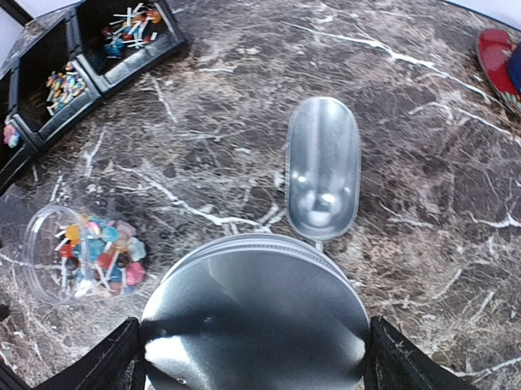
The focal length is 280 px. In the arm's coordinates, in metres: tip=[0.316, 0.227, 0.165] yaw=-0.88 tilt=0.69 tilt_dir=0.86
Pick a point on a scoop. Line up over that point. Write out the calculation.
Scoop: pixel (322, 156)
Spot straight below the gripper: (253, 336)
Offset right in the picture ≈ 0.039 m
Offset up in the picture ≈ 0.105 m
Picture right, in the arm's axes = (cos(yaw), sin(yaw)) = (cos(-0.88), sin(-0.88)) = (0.637, -0.771)
Picture up, in the arm's axes = (-sin(yaw), cos(yaw)) = (0.771, 0.637)
Move = offset right · picture right + offset up · picture up = 0.039 · (0.637, -0.771) + 0.105 · (0.771, 0.637) = (0.106, 0.037) m
New position = tip + move = (0.316, 0.227) + (0.106, 0.037) = (0.422, 0.264) m
Distance to move = √(0.106² + 0.037²) = 0.112 m
Lined up before moving (within 0.02 m)? 0.112 ≥ 0.02, so no
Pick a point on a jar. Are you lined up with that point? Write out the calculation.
Jar: pixel (80, 255)
Spot straight below the gripper: (253, 336)
Offset right in the picture ≈ -0.174 m
Offset up in the picture ≈ 0.027 m
Picture right, in the arm's axes = (cos(yaw), sin(yaw)) = (cos(-0.88), sin(-0.88)) = (0.637, -0.771)
Picture up, in the arm's axes = (-sin(yaw), cos(yaw)) = (0.771, 0.637)
Move = offset right · picture right + offset up · picture up = -0.174 · (0.637, -0.771) + 0.027 · (0.771, 0.637) = (-0.090, 0.151) m
New position = tip + move = (0.316, 0.227) + (-0.090, 0.151) = (0.226, 0.378) m
Distance to move = √((-0.090)² + 0.151²) = 0.176 m
Lined up (within 0.02 m)? 0.176 ≥ 0.02, so no
